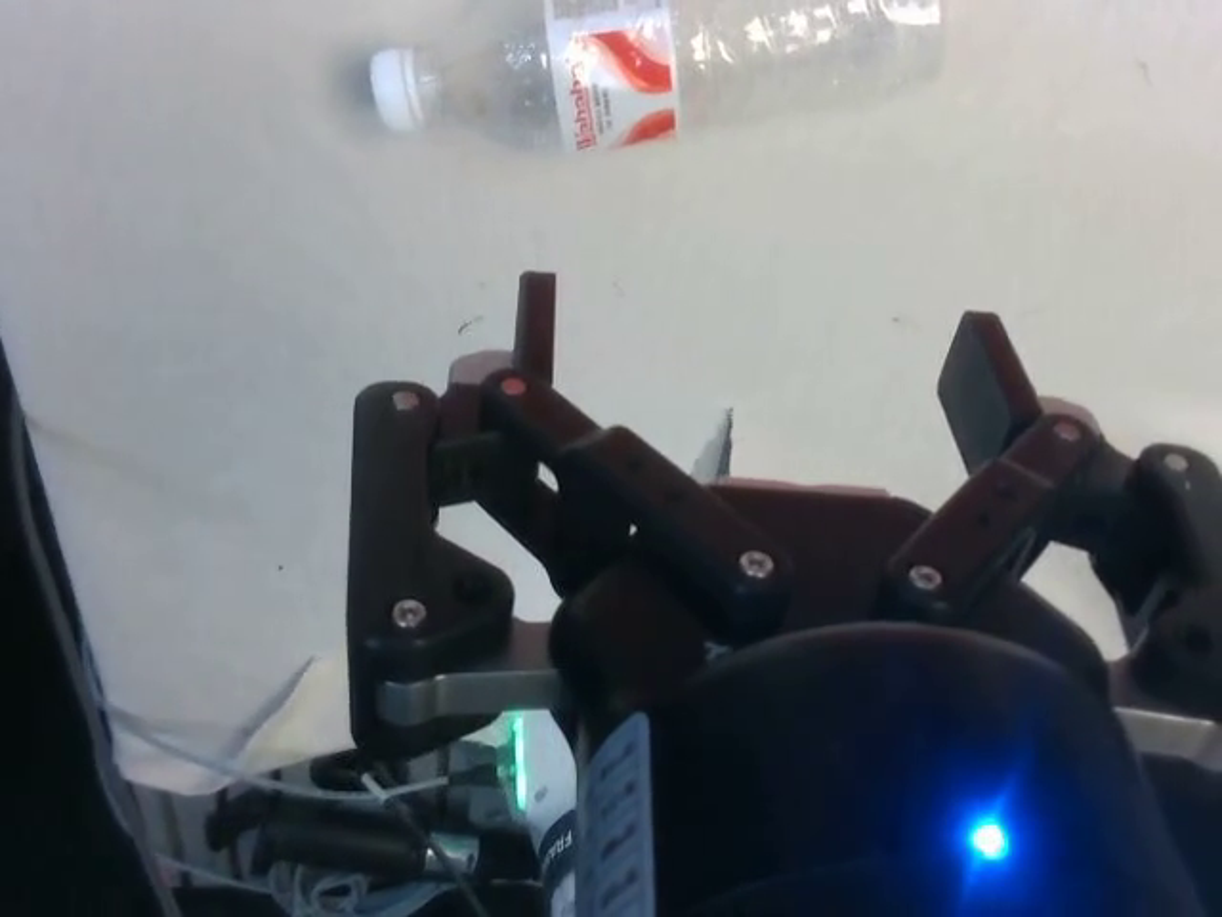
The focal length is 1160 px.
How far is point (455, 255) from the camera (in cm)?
56.9
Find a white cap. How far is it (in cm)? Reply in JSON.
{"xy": [392, 67], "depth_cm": 46.6}
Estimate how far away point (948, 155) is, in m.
0.557
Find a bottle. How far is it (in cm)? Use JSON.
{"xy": [587, 75], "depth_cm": 45.0}
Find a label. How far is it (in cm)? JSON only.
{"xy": [613, 46], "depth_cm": 44.6}
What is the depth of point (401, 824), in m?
0.866
